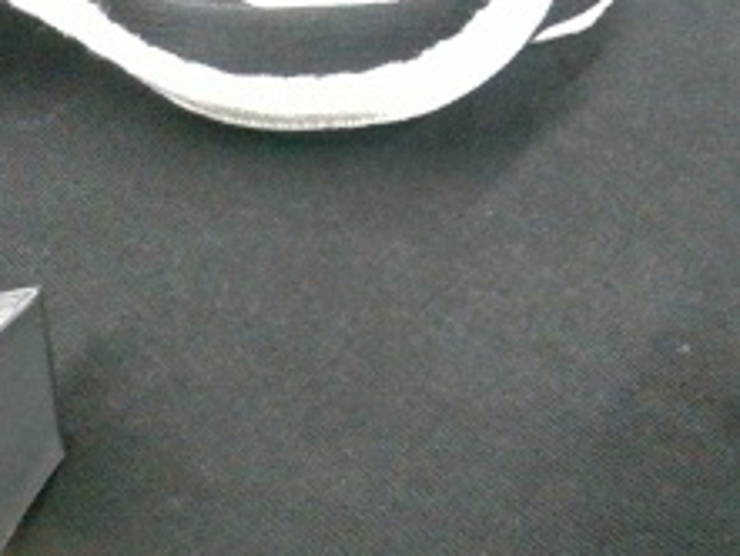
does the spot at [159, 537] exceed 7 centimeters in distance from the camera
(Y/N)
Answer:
Y
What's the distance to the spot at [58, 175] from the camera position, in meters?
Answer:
0.12 meters
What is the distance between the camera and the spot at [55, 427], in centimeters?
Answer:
9 centimeters
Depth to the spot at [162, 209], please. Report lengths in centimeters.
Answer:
12 centimeters
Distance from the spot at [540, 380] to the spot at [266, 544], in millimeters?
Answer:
42 millimeters
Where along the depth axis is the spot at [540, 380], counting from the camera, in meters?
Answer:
0.10 meters
